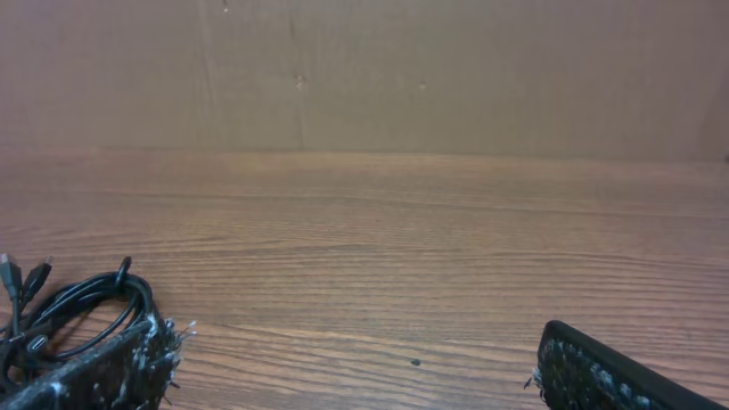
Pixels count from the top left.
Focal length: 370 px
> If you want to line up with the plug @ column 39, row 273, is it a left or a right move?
left
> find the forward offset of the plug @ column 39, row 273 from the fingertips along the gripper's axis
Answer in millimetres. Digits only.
195
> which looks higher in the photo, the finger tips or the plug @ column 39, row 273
the plug @ column 39, row 273
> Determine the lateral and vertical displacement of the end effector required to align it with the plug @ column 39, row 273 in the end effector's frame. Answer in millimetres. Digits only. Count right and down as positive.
(-286, 120)
